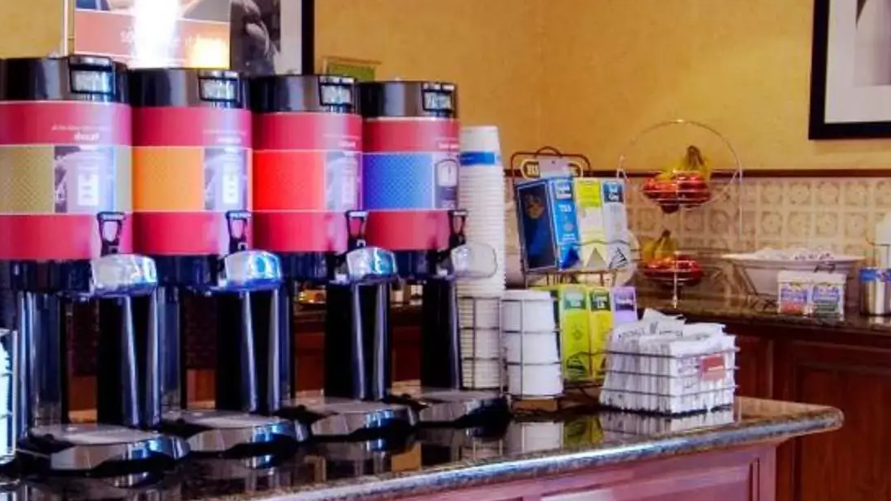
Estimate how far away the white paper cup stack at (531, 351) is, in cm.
295.3
